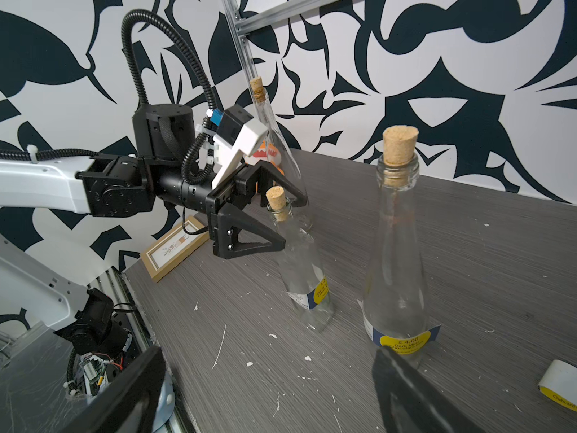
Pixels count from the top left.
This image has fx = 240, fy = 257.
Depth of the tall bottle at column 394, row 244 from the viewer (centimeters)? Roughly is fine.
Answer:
22 centimetres
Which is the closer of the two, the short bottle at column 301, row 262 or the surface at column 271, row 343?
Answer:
the short bottle at column 301, row 262
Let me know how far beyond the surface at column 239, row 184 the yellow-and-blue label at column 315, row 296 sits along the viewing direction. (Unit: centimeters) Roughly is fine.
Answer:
7 centimetres
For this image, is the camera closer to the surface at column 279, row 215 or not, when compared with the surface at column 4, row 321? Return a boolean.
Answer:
true
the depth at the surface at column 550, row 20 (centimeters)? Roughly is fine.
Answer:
40 centimetres
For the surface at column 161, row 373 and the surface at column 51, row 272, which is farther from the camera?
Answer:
the surface at column 51, row 272
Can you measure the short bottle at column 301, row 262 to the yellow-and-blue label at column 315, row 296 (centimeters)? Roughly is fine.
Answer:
7 centimetres
